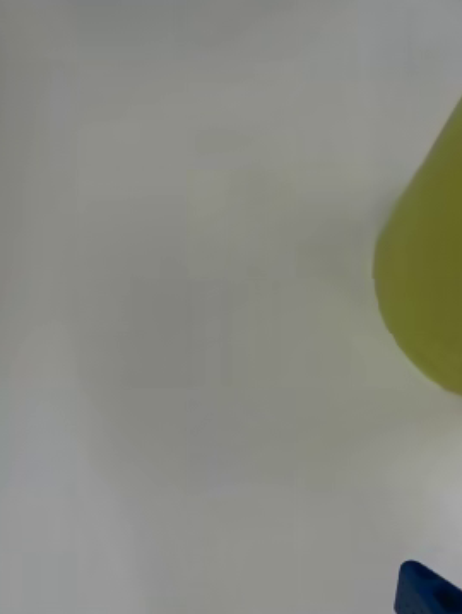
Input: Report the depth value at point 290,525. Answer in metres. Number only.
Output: 0.370
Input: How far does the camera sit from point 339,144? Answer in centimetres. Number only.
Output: 46.7
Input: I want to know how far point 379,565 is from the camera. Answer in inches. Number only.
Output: 14.6
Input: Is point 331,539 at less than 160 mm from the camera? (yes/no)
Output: no
